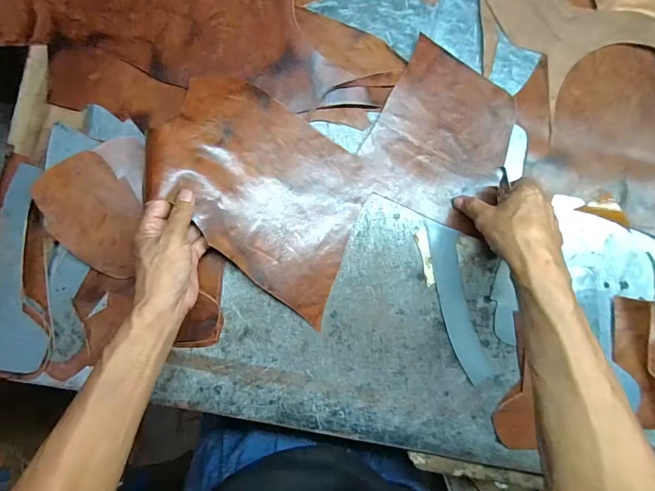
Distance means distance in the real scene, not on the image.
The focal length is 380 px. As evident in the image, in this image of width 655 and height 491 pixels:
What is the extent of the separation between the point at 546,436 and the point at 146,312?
1.152ft

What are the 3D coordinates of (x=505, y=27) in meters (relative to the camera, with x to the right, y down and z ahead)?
(0.234, -0.289, 0.502)

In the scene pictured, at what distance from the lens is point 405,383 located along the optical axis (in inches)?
18.44

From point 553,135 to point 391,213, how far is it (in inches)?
9.18

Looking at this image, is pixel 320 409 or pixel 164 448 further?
pixel 164 448

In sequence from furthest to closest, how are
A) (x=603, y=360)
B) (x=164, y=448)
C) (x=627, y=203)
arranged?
(x=164, y=448) → (x=627, y=203) → (x=603, y=360)

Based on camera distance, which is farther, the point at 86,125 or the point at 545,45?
the point at 545,45

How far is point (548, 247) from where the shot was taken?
37.1 centimetres

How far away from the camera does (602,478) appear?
0.289 meters

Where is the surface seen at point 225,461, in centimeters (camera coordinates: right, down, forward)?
(-12.9, 26.9, 48.7)

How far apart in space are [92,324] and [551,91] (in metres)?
0.638

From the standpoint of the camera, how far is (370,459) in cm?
51.6

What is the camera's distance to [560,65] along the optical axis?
0.503 m

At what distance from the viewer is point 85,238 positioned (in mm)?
419

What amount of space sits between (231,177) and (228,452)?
35.0cm

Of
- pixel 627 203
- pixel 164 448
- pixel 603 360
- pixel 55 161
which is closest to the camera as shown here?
pixel 603 360

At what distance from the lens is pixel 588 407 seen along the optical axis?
1.016 feet

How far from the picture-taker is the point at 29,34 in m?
0.443

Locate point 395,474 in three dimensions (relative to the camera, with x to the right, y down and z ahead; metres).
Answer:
(0.087, 0.294, 0.514)

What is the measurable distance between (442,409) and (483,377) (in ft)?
0.204

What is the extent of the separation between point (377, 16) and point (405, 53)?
0.205 ft

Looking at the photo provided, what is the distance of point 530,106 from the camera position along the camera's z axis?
1.629 feet

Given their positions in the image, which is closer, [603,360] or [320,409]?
[603,360]
